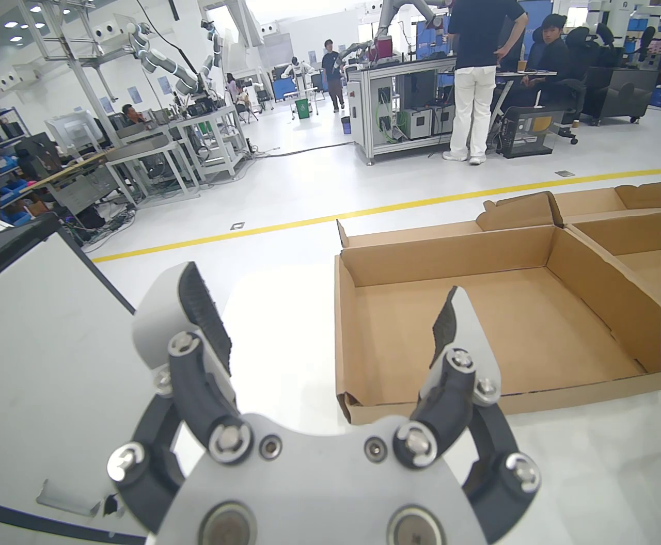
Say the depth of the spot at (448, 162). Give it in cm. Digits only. 255.6
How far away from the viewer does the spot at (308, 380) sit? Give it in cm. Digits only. 30.0
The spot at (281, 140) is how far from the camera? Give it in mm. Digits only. 4299
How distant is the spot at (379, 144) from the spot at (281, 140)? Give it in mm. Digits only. 2159
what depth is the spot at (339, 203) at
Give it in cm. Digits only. 229.4
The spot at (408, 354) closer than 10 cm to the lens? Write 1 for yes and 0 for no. 0
